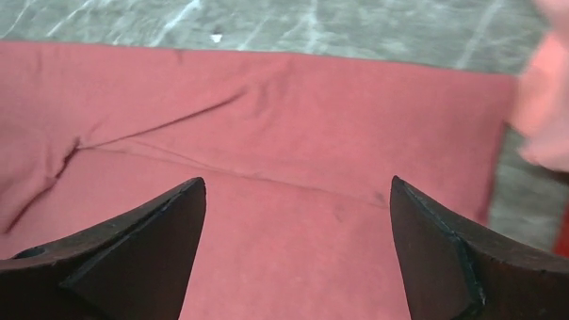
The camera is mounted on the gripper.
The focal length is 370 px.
Prompt: Can you see if the cloth @ 558,114 is left of the fingertips?
Response: nope

Prompt: Forward gap along the gripper's pointing direction between gripper tips and the cloth @ 558,114, in centimetres?
Response: 7.9

